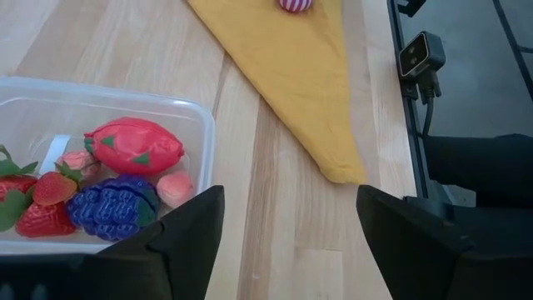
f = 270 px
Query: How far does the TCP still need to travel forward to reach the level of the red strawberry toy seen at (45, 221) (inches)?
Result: 2.4 in.
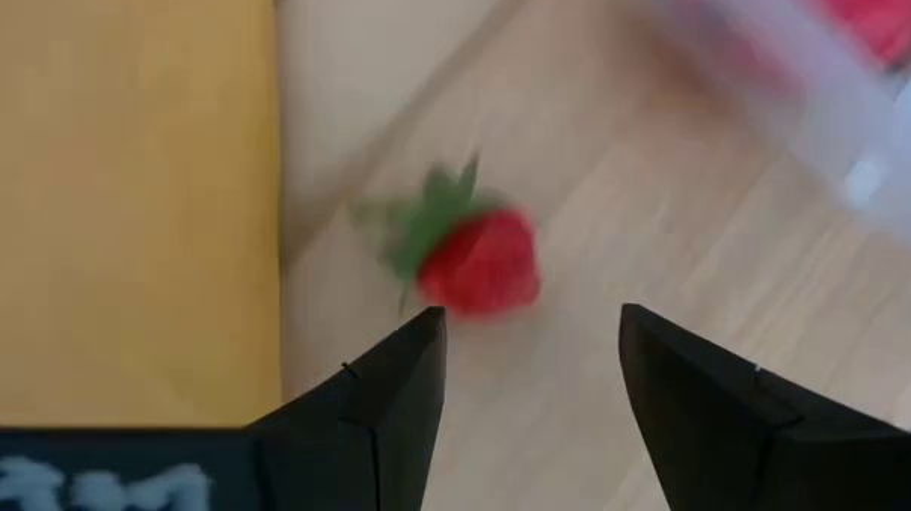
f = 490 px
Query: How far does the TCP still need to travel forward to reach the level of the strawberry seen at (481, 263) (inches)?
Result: 0.4 in.
